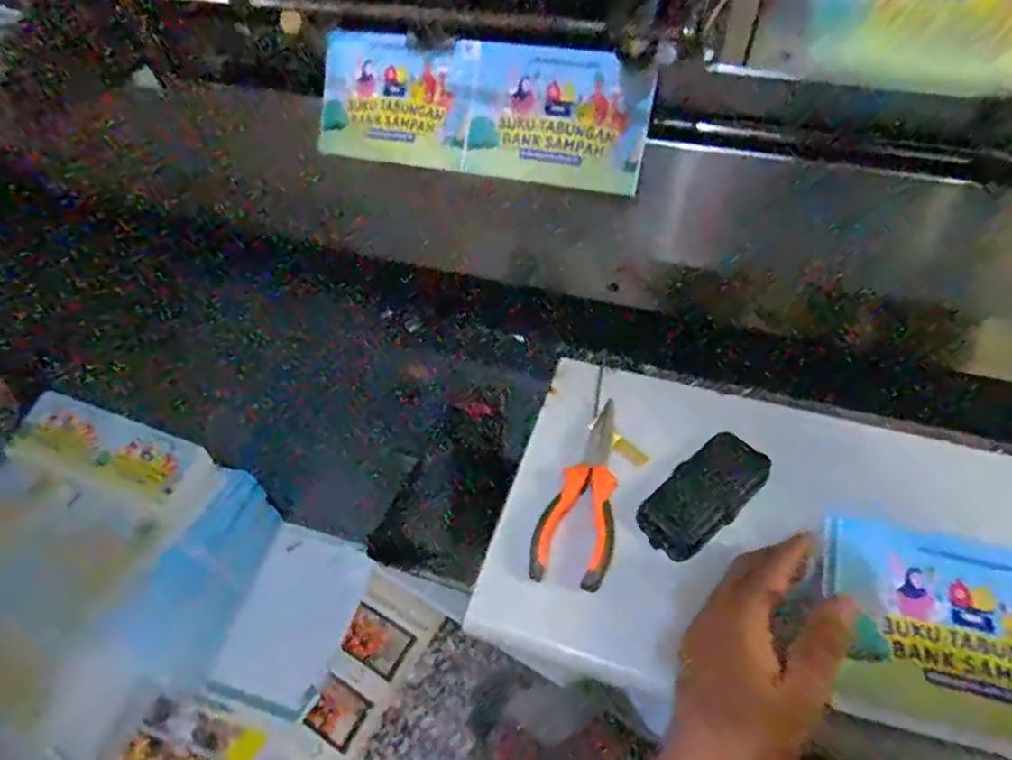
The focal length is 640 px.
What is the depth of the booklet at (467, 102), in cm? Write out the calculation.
Edges: (324, 85), (647, 128)
Real size across the line of sight ≈ 29.0 cm
Size in pixels = √((647 − 324)² + (128 − 85)²) = 326 px
Distance = focal length × real size ÷ size in pixels = 640 × 29.0 ÷ 326 = 56.9 cm
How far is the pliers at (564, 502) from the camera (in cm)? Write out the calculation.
Edges: (613, 406), (580, 583)
Real size across the line of sight ≈ 13.7 cm
Size in pixels = √((613 − 580)² + (583 − 406)²) = 180 px
Distance = focal length × real size ÷ size in pixels = 640 × 13.7 ÷ 180 = 48.7 cm
